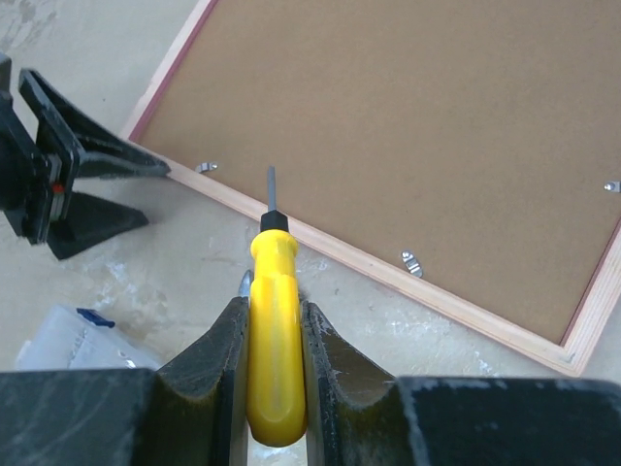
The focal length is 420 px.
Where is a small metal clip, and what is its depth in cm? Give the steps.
Position in the image: (408, 259)
Endpoints: (404, 250), (420, 277)
Apparent size = √((420 - 404)² + (277 - 250)²) = 31 px
True size ≈ 2.3 cm
Depth = focal length · true size / apparent size = 420 · 2.3 / 31 = 31.2 cm
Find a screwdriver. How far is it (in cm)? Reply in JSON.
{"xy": [275, 407], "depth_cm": 10.5}
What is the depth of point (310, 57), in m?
0.390
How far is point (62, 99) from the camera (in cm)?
30.8
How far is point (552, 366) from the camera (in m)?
0.274
